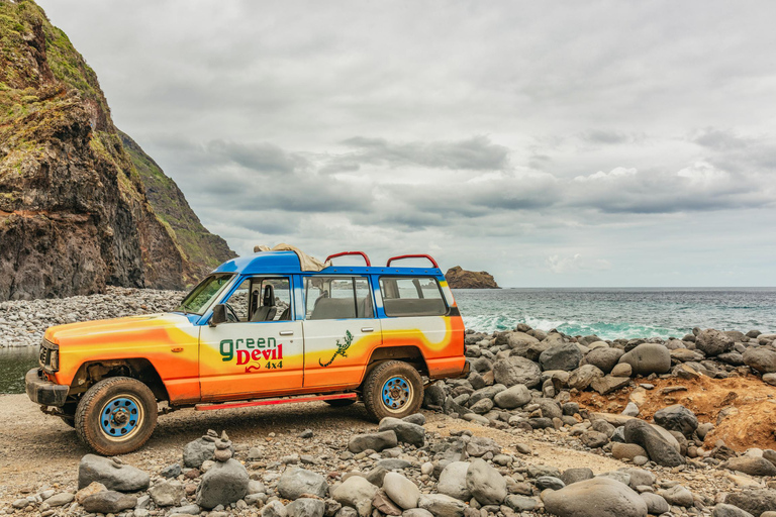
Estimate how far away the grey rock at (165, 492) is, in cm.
494.9
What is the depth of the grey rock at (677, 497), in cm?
531.2
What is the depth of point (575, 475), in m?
5.590
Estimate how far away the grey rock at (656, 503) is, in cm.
499.6
